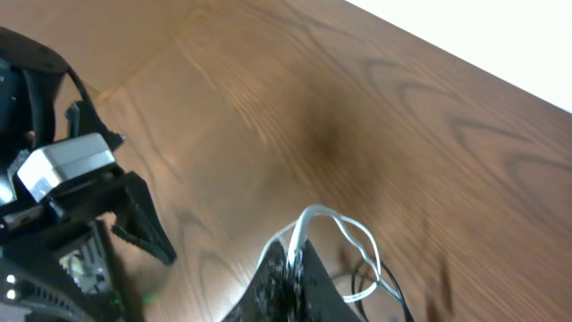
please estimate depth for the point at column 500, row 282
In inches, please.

In this image, the depth of the point at column 500, row 282 is roughly 14 in.

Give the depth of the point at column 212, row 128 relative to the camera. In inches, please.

Looking through the camera, the point at column 212, row 128 is about 25 in away.

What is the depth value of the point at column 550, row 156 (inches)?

The z-distance from the camera to the point at column 550, row 156 is 15 in.

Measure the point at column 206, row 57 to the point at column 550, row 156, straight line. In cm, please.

A straight line from the point at column 206, row 57 to the point at column 550, row 156 would be 70 cm long.

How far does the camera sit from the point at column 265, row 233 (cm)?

The point at column 265, row 233 appears at a camera distance of 50 cm.

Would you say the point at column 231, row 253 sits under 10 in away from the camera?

No

